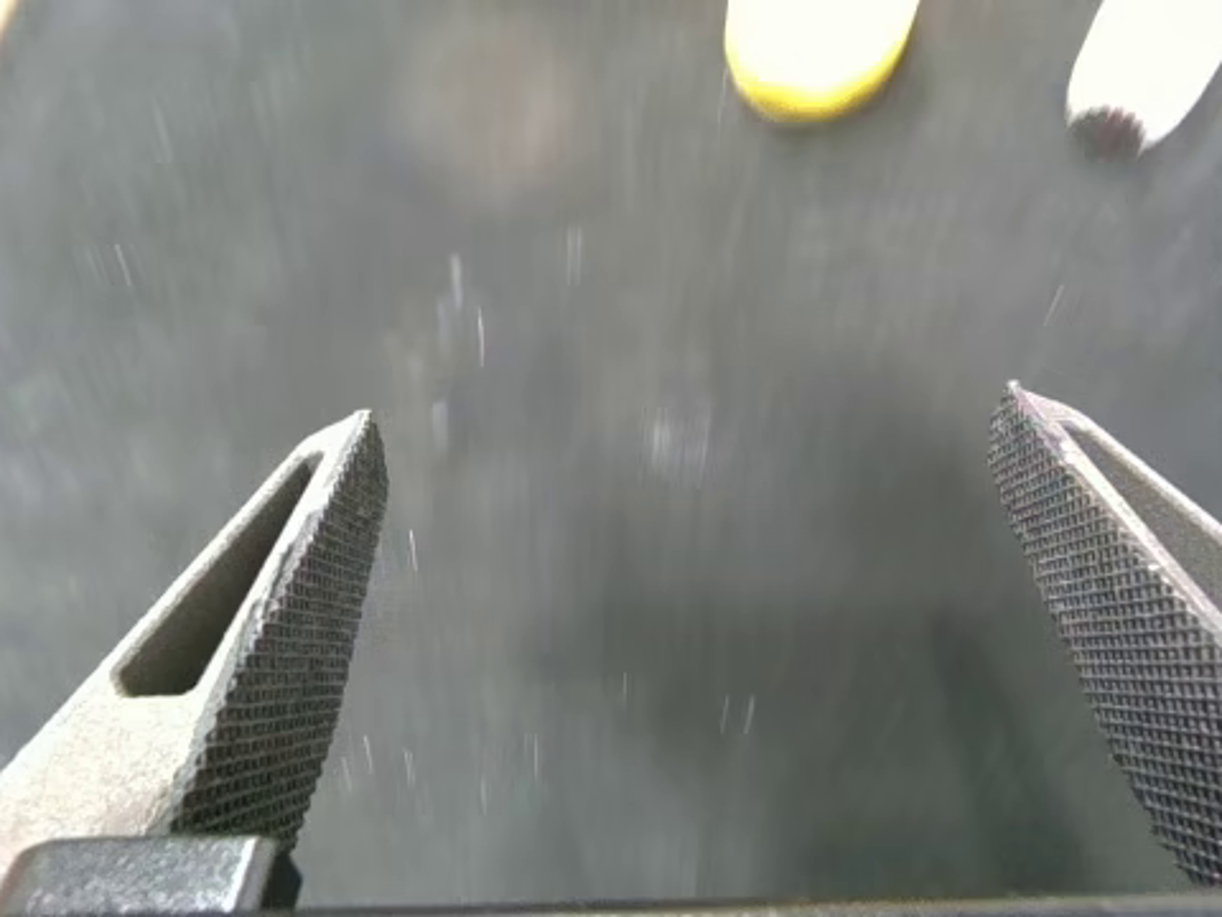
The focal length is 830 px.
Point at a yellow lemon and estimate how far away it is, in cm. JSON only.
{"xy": [815, 49], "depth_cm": 28.1}
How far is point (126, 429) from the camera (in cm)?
26.1
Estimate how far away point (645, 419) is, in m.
0.26
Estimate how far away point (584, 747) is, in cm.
21.1
